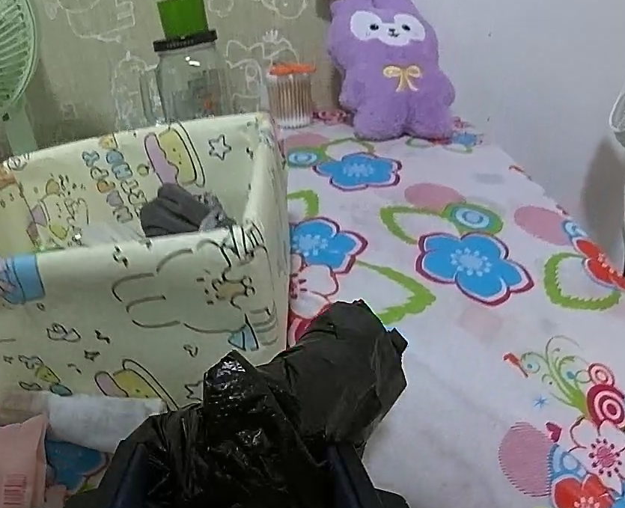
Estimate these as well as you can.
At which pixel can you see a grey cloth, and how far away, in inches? (176, 209), 10.5 inches
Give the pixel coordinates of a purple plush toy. (392, 63)
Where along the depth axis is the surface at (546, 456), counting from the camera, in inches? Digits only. 6.9
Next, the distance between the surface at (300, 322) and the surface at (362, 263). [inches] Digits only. 2.8
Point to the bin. (88, 303)
